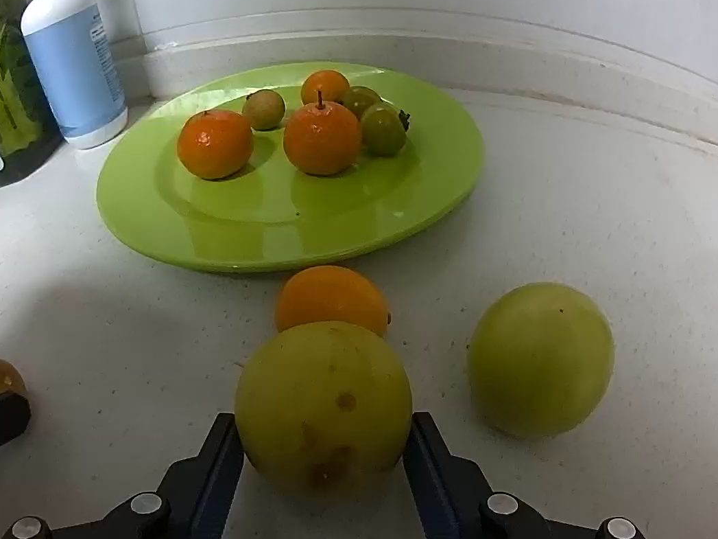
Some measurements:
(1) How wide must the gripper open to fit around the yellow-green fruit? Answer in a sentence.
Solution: My estimate is 1.8 in.
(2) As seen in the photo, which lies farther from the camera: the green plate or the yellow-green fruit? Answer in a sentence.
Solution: The green plate is farther.
